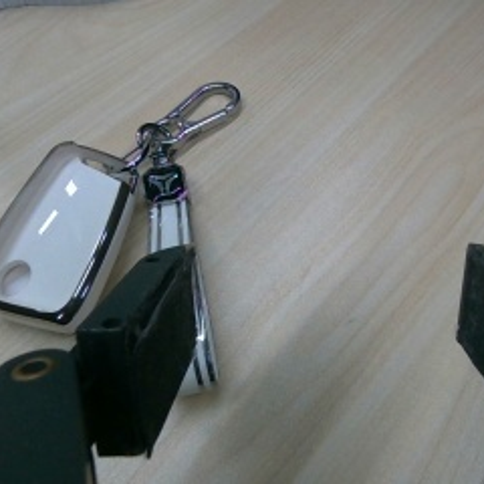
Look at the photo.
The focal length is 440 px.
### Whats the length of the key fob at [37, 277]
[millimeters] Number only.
67

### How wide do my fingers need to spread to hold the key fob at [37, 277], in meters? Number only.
0.041

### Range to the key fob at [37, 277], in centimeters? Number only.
14.2

